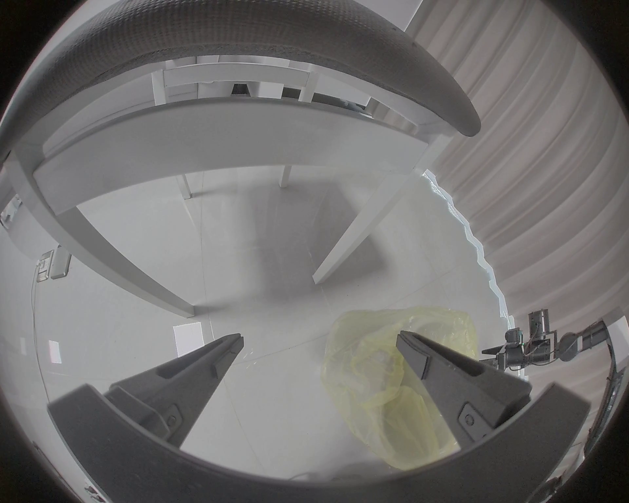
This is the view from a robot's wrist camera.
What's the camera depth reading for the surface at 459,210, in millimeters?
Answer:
972 mm.
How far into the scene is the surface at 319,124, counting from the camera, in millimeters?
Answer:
Roughly 85 mm from the viewpoint.
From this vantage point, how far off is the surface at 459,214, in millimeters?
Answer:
The depth is 985 mm.
